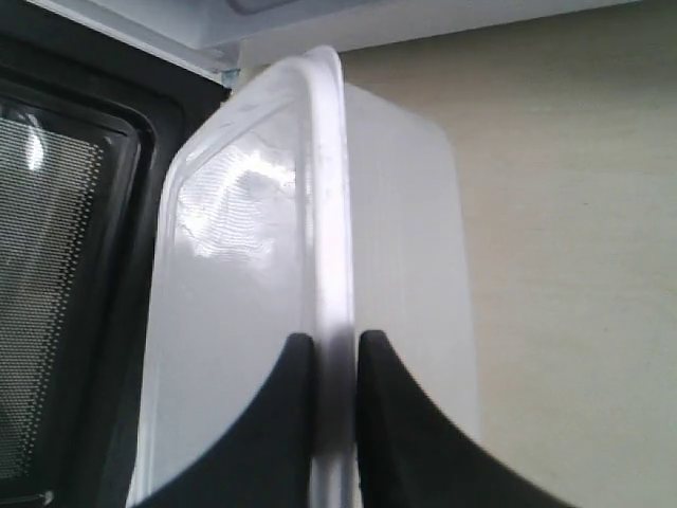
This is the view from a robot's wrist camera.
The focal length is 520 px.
**Question:** Estimate how far from the lens the point at x=48, y=257 is. (in cm) Return JSON.
**Answer:** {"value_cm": 32.2}

**Question:** Is the point at x=279, y=384 or is the point at x=638, y=478 the farther one from the camera? Return JSON.
**Answer:** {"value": "point at x=638, y=478"}

**Question:** From the camera, how far is the point at x=396, y=64? (in cm) Return JSON.
**Answer:** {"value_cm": 27.5}

